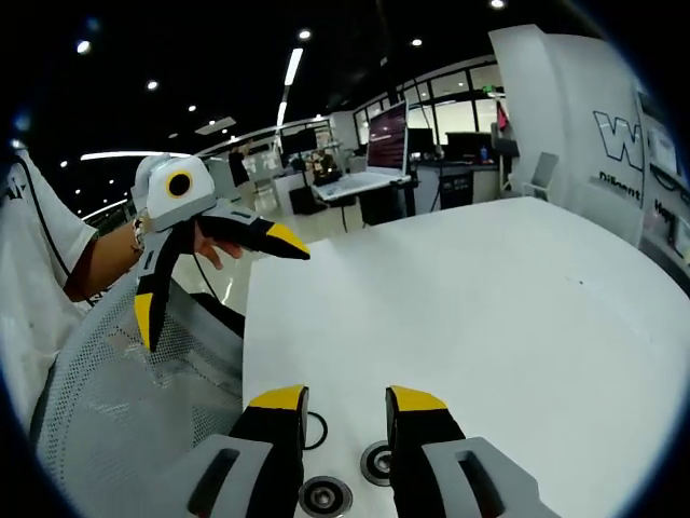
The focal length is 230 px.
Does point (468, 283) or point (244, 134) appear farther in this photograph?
point (244, 134)

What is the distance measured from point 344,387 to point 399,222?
495 mm

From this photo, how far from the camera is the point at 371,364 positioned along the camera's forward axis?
0.245 m

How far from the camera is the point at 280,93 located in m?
3.020

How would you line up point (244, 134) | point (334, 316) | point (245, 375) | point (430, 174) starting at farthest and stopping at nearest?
point (244, 134) → point (430, 174) → point (334, 316) → point (245, 375)

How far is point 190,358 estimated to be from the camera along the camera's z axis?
21.8cm

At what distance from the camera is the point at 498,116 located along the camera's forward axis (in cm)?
143.1

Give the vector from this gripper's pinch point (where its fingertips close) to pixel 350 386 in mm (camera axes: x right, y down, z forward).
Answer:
(-1, 57, 97)

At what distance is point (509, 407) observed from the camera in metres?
0.155

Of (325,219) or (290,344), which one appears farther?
(325,219)

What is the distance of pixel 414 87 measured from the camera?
278.8cm

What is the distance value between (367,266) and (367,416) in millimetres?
289

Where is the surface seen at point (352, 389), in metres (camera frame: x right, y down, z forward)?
(0.004, 0.120, 0.220)

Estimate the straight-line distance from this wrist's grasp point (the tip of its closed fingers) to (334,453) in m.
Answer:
0.105

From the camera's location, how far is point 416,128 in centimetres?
214.4

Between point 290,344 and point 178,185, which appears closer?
point 178,185

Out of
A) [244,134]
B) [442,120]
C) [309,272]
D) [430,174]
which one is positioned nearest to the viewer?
[309,272]

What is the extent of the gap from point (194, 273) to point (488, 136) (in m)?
3.967

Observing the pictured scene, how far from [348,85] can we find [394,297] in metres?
4.476

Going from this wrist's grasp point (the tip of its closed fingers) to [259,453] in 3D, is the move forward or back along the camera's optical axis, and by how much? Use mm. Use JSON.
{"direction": "back", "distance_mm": 76}

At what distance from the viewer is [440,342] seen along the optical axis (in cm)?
25.1

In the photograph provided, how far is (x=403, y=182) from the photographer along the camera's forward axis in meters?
0.592

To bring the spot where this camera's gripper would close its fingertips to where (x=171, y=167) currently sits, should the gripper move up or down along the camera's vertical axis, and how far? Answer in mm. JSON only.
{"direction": "up", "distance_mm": 164}

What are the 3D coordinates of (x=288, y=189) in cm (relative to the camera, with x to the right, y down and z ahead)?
(-96.4, -139.3, 342.7)

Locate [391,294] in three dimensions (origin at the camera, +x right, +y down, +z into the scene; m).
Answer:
(0.068, 0.029, 0.348)

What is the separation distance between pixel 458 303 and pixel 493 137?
2.320 metres

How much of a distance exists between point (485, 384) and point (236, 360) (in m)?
0.325
